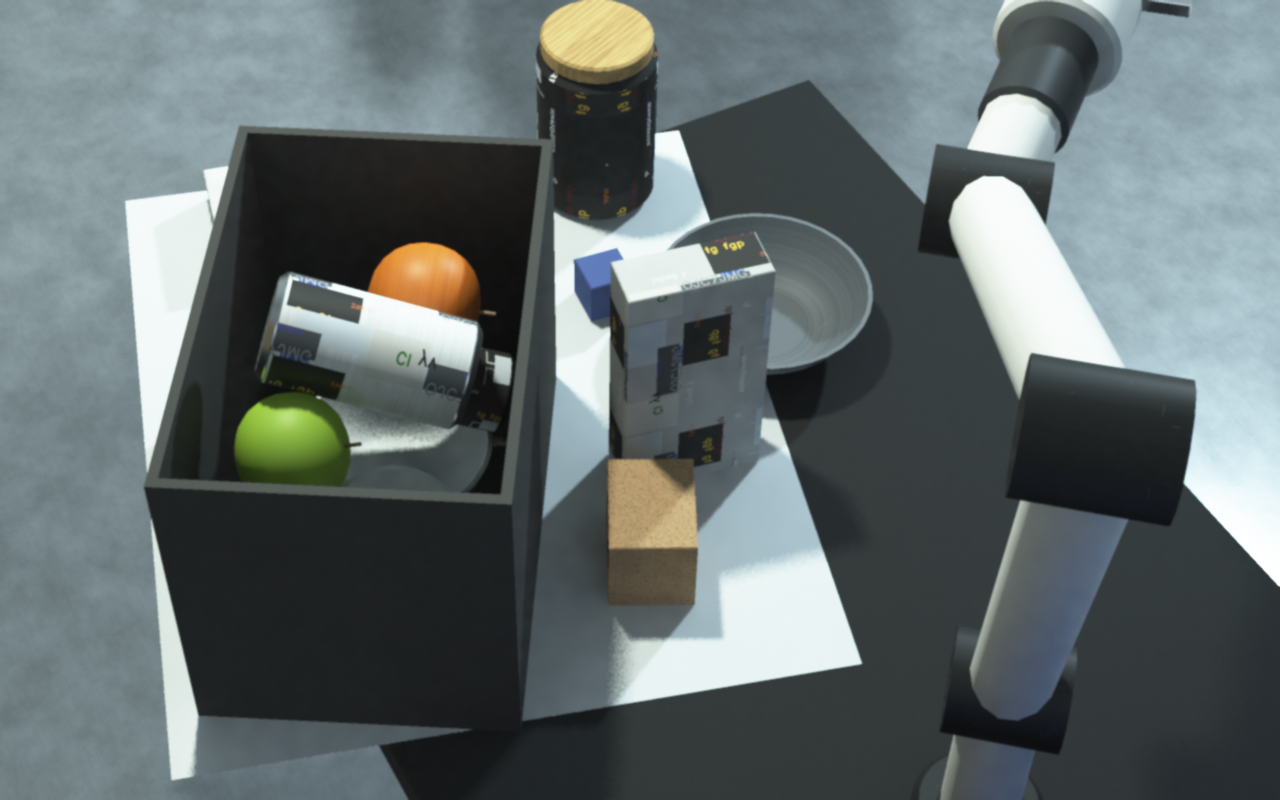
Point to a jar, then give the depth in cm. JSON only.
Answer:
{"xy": [598, 106], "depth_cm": 154.6}

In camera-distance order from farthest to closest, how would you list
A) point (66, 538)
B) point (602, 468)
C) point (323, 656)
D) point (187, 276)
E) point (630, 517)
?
point (66, 538)
point (187, 276)
point (602, 468)
point (630, 517)
point (323, 656)

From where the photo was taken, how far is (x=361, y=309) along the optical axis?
1.237m

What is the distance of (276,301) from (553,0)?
5.896 feet

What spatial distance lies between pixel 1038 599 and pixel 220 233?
0.577 metres

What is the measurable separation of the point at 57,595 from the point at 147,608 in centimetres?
9.8

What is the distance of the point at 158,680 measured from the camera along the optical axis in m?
2.185

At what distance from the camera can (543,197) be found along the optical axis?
1.327 meters

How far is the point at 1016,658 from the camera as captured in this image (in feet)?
3.452

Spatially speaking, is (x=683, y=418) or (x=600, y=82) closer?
(x=683, y=418)

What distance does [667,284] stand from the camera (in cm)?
133.0

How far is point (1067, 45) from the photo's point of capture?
122.0cm

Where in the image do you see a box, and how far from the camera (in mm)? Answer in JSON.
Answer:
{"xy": [690, 353], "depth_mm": 1371}

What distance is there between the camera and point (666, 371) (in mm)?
1377

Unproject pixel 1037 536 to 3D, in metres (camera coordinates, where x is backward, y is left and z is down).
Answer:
(-0.914, -0.169, 0.058)

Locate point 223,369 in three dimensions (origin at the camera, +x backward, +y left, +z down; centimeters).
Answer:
(-132.4, 25.7, -1.9)

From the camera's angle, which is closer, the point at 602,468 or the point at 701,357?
the point at 701,357

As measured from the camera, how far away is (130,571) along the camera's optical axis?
2.278m

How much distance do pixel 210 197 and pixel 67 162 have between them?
118.8cm
